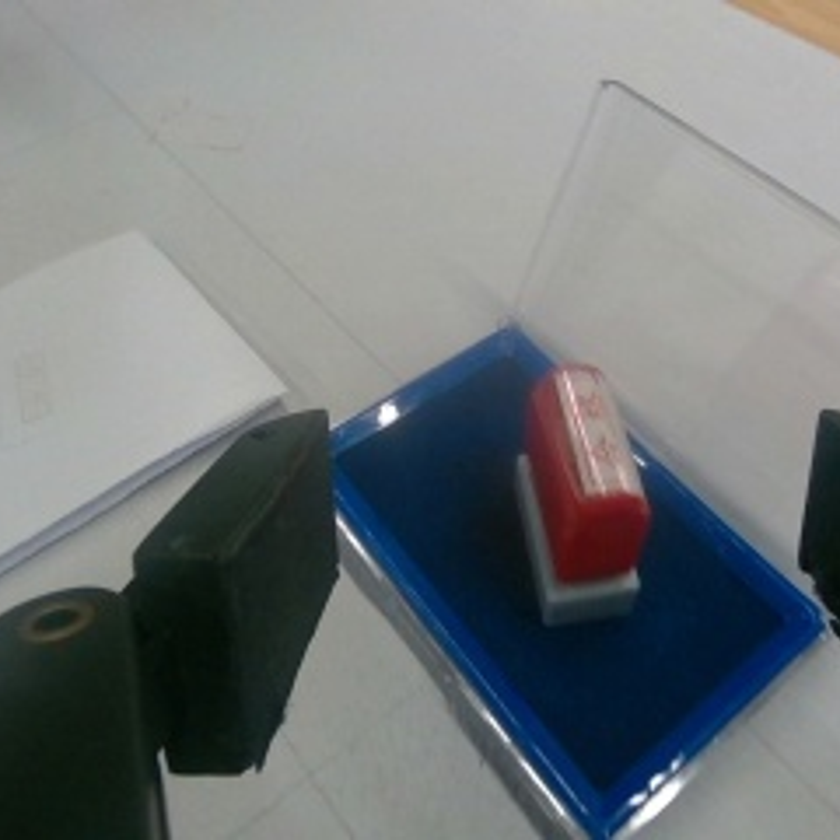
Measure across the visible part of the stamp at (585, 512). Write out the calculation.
Actual size ~ 6.5 cm
Edge pixels: (558, 365), (605, 616)
Size in pixels = sqrt((605 - 558)**2 + (616 - 365)**2) = 255 px
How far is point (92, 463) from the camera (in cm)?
22.9
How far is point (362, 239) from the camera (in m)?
0.303
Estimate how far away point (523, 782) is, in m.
0.188
